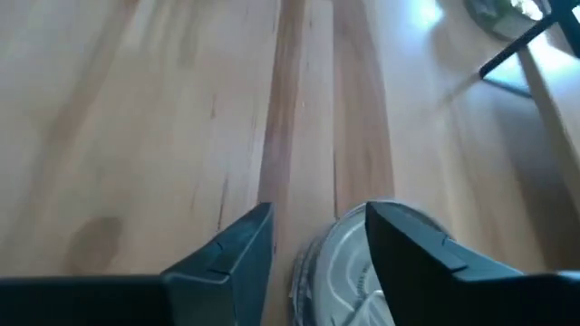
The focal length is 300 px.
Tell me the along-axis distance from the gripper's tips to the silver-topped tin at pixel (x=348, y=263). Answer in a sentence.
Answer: The fingertips would draw even with the silver-topped tin at pixel (x=348, y=263) after a forward move of 1in.
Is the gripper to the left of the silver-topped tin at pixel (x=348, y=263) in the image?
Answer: Yep
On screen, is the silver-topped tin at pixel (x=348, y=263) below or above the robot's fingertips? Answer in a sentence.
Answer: In the frame, the silver-topped tin at pixel (x=348, y=263) is below the robot's fingertips.
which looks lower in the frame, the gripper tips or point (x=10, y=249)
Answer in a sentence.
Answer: In the frame, point (x=10, y=249) appears lower than the gripper tips.
